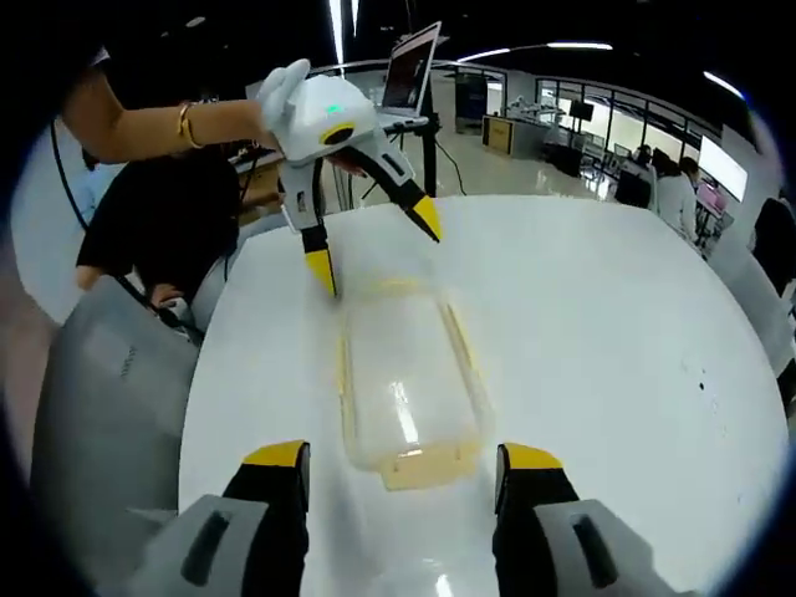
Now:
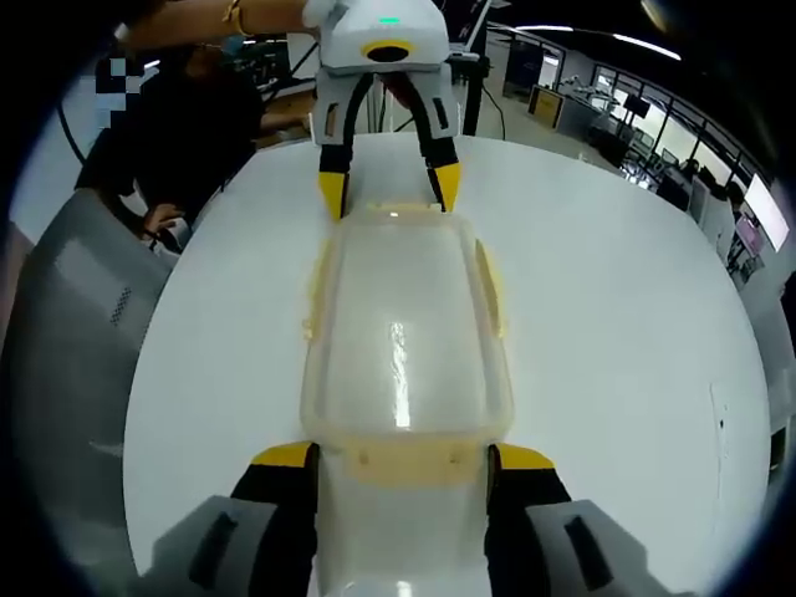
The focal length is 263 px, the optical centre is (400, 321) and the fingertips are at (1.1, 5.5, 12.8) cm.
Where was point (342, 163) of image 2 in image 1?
[321, 241]
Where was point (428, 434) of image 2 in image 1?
[433, 443]
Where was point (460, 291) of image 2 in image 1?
[442, 343]
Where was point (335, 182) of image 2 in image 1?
[320, 259]
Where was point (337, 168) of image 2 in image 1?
[319, 246]
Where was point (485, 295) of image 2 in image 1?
[460, 344]
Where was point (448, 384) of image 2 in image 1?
[443, 408]
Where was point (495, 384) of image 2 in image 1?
[477, 403]
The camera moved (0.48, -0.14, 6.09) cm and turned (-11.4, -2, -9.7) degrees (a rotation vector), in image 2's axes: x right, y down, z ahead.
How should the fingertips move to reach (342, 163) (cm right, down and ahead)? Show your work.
Match in image 1: (321, 241)
Lens distortion: too large to triangulate
Depth ≈ 16.8 cm
Right of the camera ≈ -4.4 cm
Down from the camera ≈ -11.9 cm
Offset = (right, down, depth) - fingertips = (-4.4, -11.9, 16.8) - (1.1, 5.5, 12.8) = (-5.5, -17.4, 4.0) cm
Would the fingertips close on that exact spot? no
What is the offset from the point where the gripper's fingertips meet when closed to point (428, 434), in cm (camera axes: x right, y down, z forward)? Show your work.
Match in image 1: (433, 443)
Lens distortion: too large to triangulate
Depth ≈ 12.6 cm
Right of the camera ≈ 1.4 cm
Down from the camera ≈ 5.8 cm
Offset = (right, down, depth) - fingertips = (1.4, 5.8, 12.6) - (1.1, 5.5, 12.8) = (0.3, 0.3, -0.2) cm
Would the fingertips close on that exact spot? yes
